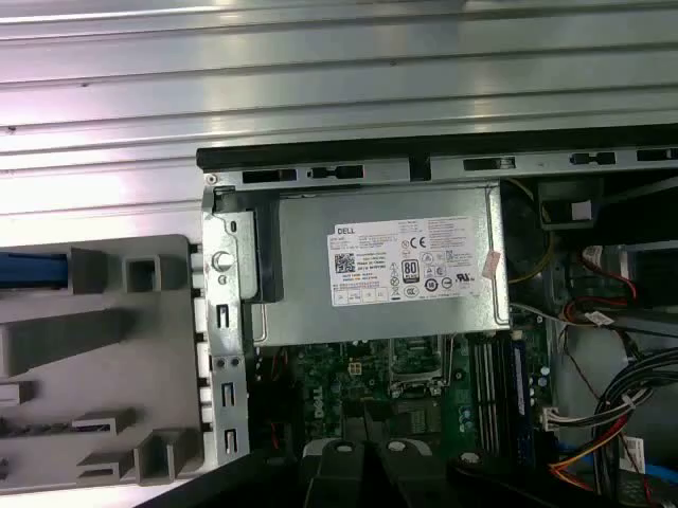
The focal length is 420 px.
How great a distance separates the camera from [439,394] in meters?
0.357

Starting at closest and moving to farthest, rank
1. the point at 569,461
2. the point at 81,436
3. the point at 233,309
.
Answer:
the point at 233,309, the point at 569,461, the point at 81,436

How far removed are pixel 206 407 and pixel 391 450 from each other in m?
0.296

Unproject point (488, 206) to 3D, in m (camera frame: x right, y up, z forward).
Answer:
(0.081, 0.028, 0.222)

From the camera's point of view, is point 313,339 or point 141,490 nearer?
point 313,339

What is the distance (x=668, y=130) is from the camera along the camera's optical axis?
215mm

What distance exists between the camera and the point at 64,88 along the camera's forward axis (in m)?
0.381

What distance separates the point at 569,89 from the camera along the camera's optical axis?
39.2cm

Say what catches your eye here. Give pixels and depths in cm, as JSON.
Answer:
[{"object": "ribbed table", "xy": [319, 62], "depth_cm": 38.7}]

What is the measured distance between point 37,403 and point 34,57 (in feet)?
1.022

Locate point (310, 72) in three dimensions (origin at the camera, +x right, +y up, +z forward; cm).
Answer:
(-2.4, 17.2, 38.6)

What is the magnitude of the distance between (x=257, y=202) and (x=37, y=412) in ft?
1.014

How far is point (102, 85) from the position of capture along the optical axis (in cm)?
38.2

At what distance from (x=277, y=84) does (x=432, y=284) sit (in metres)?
0.261

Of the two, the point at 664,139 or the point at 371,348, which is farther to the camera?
the point at 371,348

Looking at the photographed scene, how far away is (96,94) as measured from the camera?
38.1 cm

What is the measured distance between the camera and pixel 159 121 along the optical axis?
381 mm

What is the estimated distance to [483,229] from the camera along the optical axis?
0.728 ft
